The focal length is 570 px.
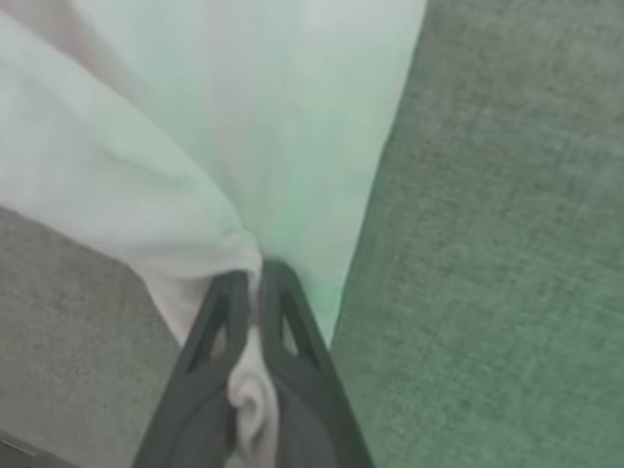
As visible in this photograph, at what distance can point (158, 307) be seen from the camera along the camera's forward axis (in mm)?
106

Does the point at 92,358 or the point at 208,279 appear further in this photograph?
the point at 92,358

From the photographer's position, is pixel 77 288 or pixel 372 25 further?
pixel 77 288

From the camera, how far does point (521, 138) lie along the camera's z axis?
8.9 centimetres

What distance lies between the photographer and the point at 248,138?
0.09 m

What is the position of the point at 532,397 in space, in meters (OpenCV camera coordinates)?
(0.036, 0.027, 0.102)

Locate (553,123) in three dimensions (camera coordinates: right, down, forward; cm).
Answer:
(3.5, -1.6, 8.7)

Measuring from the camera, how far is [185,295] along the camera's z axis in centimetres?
9.8

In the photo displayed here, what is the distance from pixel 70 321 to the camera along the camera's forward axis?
0.374 ft

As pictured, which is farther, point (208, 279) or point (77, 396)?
point (77, 396)

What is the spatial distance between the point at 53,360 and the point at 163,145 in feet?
0.20

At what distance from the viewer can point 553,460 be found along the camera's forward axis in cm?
10.6

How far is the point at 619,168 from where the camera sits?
8.8cm

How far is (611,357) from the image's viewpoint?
98mm

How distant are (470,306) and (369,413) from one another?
0.091ft

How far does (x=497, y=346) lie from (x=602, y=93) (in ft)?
0.14

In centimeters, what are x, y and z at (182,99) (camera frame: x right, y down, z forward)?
(-2.0, -2.1, 8.6)

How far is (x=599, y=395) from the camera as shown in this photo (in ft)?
0.33

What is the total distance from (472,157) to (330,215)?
23mm

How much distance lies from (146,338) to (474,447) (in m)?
0.06

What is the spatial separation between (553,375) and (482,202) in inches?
1.25
